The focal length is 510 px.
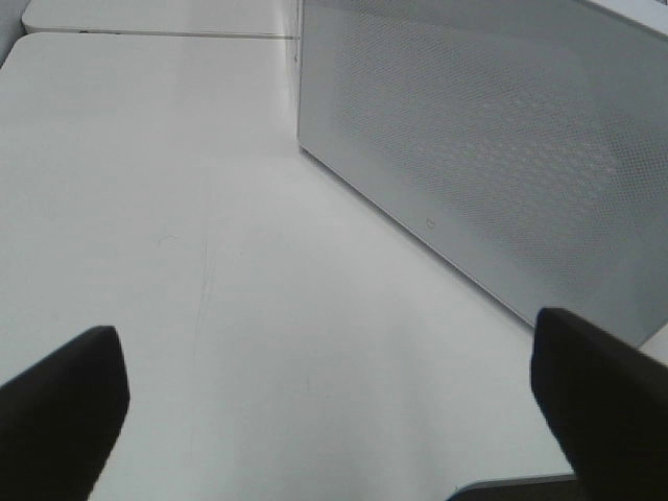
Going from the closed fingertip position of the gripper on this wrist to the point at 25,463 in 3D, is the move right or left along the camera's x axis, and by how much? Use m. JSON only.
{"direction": "left", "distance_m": 0.049}

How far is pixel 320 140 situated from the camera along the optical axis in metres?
0.521

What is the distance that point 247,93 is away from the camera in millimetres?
625

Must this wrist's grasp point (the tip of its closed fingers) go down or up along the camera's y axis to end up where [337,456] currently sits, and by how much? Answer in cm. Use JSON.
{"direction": "down", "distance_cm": 12.8}

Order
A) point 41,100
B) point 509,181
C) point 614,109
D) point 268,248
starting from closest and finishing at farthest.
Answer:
point 614,109 → point 509,181 → point 268,248 → point 41,100

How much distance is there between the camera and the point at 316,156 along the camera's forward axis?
541mm

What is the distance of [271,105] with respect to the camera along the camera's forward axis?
61.3cm

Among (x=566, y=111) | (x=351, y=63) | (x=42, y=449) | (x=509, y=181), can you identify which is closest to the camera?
(x=42, y=449)

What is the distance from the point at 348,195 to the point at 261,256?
0.115 meters

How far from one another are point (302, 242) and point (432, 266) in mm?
123

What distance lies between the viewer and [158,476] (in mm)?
344

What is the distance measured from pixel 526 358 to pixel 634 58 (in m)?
0.250

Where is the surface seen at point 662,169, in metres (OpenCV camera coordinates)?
(0.178, -0.031, 0.280)

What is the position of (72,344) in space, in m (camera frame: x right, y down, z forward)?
(-0.053, 0.024, 0.106)

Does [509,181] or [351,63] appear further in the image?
[351,63]

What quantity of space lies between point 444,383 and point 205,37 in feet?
1.793

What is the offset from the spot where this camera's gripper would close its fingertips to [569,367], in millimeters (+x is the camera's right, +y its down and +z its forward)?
(48, -3, -15)

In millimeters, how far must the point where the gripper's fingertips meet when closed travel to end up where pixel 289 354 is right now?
297

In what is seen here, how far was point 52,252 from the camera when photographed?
0.454 meters

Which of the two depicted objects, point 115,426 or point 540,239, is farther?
point 540,239

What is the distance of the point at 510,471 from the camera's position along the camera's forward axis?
1.194 feet

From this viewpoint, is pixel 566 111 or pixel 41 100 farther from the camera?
pixel 41 100

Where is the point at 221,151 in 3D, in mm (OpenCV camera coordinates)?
(-118, -81, 554)

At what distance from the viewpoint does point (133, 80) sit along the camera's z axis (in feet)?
2.045

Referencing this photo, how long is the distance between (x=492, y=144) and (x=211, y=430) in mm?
281

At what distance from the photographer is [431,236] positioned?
469mm

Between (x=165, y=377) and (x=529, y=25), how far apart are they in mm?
341
